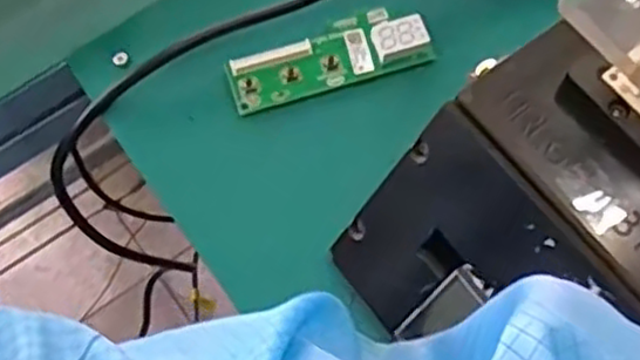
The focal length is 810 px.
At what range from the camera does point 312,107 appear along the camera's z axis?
395mm

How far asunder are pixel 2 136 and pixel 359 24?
0.189 metres

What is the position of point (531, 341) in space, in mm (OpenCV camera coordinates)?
(47, 36, 181)

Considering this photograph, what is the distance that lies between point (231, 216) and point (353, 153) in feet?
0.219

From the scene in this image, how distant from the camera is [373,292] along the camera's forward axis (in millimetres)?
357

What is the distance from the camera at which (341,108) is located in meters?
0.396

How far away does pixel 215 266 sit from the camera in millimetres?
390

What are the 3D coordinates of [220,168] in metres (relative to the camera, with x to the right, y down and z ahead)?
(-0.047, -0.006, 0.391)

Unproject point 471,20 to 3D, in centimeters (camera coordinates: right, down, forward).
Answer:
(7.9, -8.3, 41.3)

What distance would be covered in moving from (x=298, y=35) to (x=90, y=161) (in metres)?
0.364

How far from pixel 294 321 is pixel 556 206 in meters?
0.100

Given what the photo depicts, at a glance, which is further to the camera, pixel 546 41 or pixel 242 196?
pixel 242 196

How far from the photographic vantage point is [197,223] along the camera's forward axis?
0.389 metres

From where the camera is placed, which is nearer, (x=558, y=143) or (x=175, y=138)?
(x=558, y=143)

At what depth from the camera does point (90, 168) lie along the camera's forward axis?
2.337 feet

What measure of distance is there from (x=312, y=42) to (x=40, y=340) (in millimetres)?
205

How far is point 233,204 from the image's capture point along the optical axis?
39.2 centimetres

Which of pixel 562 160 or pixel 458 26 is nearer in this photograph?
pixel 562 160

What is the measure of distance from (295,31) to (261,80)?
0.032m

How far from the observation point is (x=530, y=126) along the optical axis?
0.966 ft

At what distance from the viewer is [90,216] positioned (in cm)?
75.0
